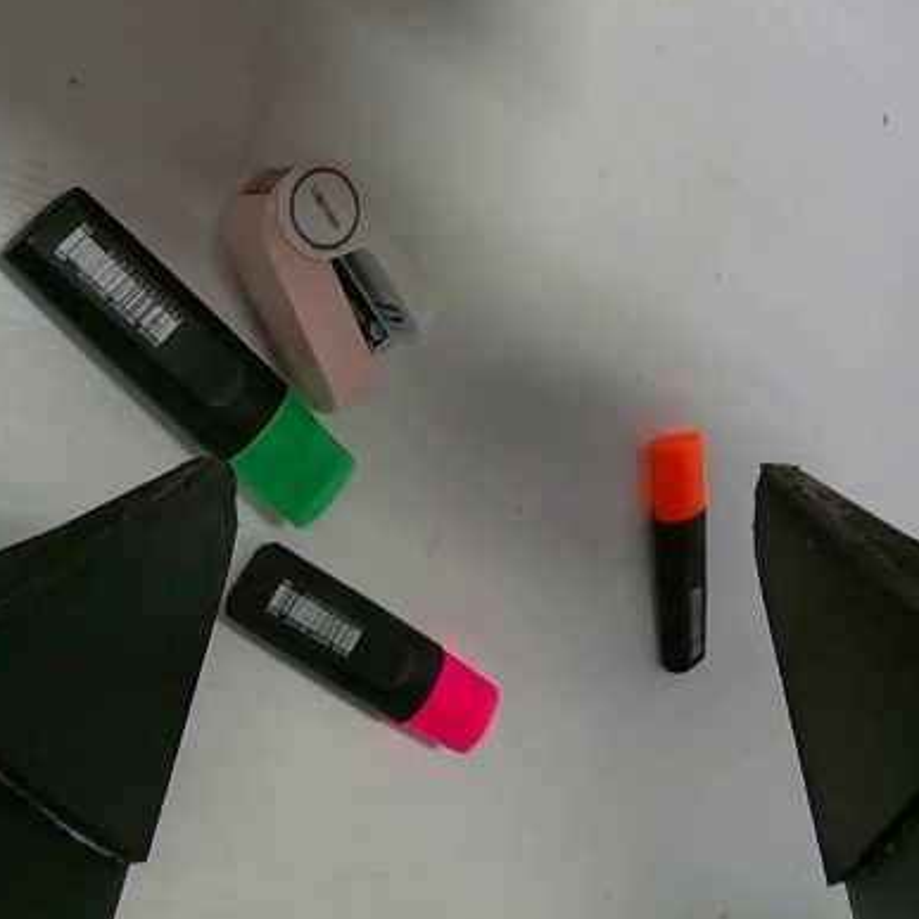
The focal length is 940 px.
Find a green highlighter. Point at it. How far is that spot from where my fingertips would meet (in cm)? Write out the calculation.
Where the fingertips would meet: pixel (490, 482), depth: about 14.9 cm
Green highlighter: pixel (74, 255), depth: about 21.1 cm
Forward = object depth - fingertip depth = 21.1 - 14.9 = 6.2 cm
Right of the fingertips: about -9.7 cm
Down from the fingertips: about -4.5 cm
Distance = sqrt(forward^2 + right^2 + down^2) = sqrt(6.2^2 + (-9.7)^2 + (-4.5)^2) = 12.4 cm
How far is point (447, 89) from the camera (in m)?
0.299
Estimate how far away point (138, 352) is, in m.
0.223
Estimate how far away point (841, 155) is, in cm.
49.1
